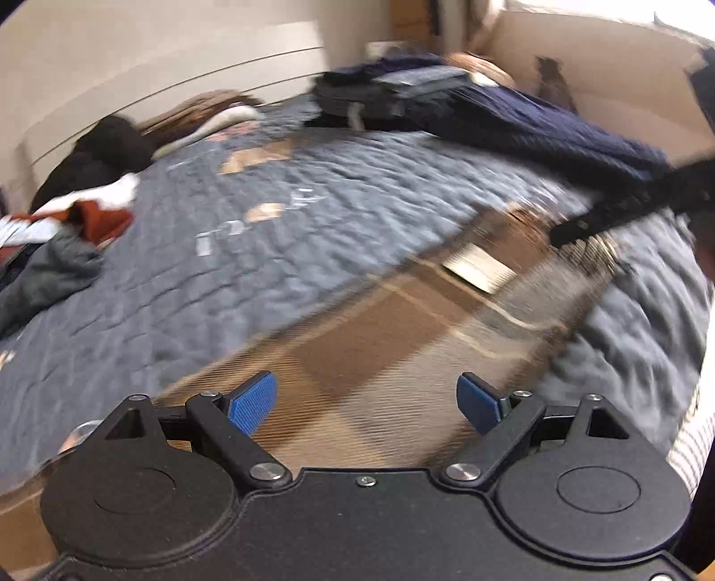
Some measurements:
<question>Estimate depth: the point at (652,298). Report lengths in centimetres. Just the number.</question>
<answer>22.8</answer>
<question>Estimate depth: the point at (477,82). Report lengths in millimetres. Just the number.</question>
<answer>1073</answer>
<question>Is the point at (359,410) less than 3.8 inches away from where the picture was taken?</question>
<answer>nope</answer>
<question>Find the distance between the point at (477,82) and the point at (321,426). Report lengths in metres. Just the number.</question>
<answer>1.358</answer>
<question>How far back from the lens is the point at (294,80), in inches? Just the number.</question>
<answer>61.1</answer>
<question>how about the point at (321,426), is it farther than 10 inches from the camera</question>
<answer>nope</answer>
